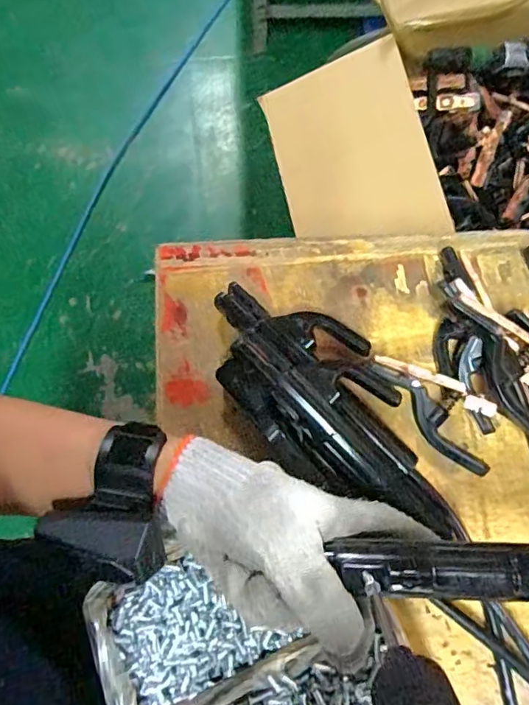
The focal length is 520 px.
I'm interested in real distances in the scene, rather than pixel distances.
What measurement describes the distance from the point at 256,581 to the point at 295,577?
2.6 centimetres

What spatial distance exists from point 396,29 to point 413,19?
0.02m

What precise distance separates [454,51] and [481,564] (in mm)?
607

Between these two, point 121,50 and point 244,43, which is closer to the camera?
point 244,43

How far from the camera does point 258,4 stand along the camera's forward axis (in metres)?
1.34

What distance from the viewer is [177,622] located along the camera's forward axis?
1.117ft

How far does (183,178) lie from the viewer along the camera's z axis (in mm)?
1384

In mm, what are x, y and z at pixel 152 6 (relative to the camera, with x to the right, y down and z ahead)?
(-326, -1014, 1522)

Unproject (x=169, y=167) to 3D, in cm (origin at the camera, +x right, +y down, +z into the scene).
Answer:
(-25.4, -49.4, 138.9)

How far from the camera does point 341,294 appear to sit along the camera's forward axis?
1.422 ft

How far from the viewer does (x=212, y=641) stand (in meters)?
0.34

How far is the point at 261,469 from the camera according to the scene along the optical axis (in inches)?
12.08

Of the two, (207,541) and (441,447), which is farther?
(441,447)

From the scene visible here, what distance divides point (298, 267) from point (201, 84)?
1.20 meters

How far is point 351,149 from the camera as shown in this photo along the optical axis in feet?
2.23

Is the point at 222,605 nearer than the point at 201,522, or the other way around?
the point at 201,522

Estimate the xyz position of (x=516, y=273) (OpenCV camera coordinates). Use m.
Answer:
(0.213, -0.067, 0.436)

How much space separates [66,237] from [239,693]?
1236 mm

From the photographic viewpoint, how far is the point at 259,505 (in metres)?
0.28

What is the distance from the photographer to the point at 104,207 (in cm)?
135.7

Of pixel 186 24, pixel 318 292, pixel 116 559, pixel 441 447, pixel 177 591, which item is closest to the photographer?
pixel 116 559

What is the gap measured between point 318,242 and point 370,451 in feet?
0.60

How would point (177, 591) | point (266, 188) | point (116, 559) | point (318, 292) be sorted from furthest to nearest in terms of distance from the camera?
point (266, 188) → point (318, 292) → point (177, 591) → point (116, 559)
